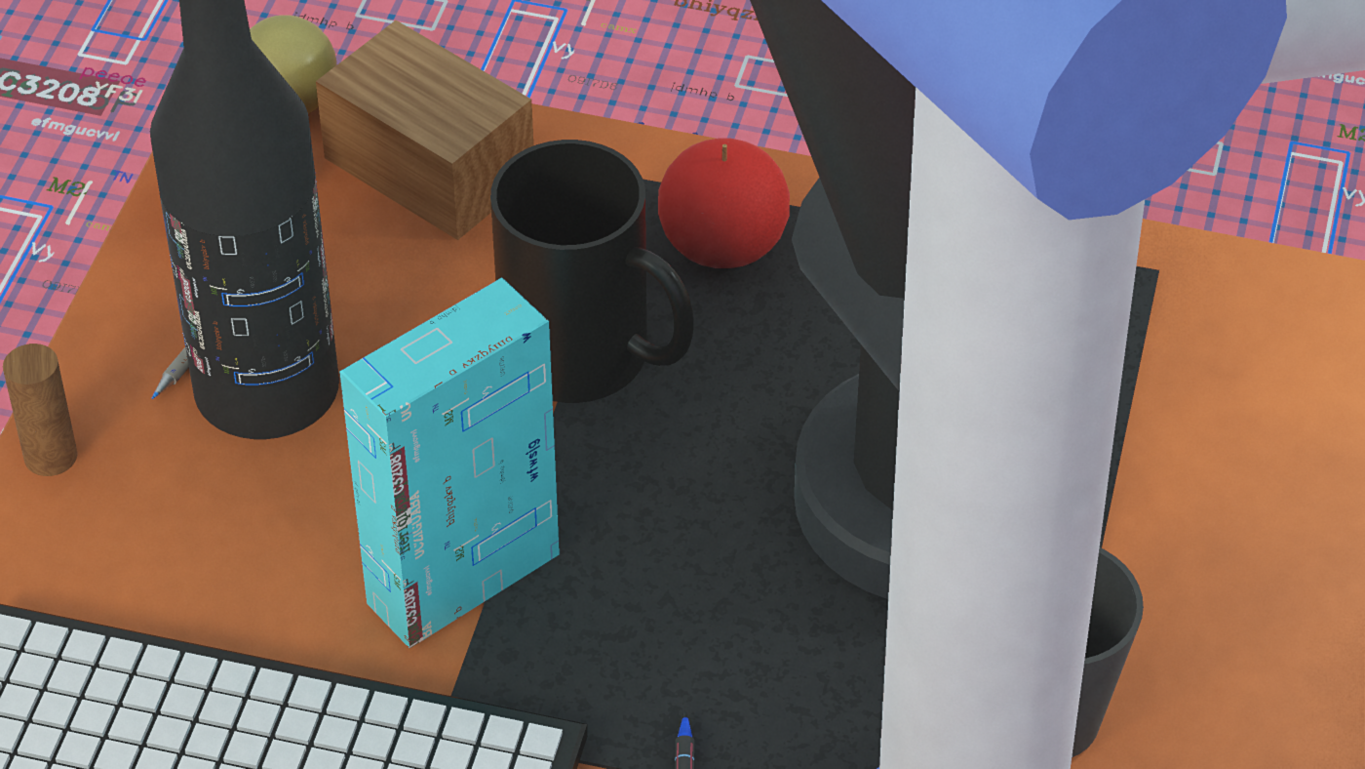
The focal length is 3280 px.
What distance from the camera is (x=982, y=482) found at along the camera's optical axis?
1115 millimetres

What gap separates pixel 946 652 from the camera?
1.193 m

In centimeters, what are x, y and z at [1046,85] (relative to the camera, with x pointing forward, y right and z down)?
(93.0, 10.3, -8.5)

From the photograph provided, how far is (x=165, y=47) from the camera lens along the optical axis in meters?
2.938

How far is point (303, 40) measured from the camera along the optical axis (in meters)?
1.804

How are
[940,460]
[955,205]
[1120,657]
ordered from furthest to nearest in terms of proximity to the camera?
[1120,657] → [940,460] → [955,205]

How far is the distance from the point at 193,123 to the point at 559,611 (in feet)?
0.974

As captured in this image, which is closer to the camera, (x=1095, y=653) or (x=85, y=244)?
(x=1095, y=653)

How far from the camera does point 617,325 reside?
1665 mm

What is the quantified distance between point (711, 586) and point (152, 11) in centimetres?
150.5

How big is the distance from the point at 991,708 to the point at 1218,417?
52.0 centimetres

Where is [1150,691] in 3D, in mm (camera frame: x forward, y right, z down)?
(1579, 225, 148)

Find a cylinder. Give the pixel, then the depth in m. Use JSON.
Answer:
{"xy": [40, 409], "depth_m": 1.630}

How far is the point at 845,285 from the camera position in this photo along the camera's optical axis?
1512mm

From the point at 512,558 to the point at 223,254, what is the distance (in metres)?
0.204

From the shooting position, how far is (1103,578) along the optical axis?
152.3 cm

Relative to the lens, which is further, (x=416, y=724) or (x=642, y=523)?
(x=642, y=523)

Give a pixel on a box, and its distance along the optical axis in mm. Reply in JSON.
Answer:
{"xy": [453, 460], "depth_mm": 1519}

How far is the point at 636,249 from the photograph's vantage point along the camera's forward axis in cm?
163.4
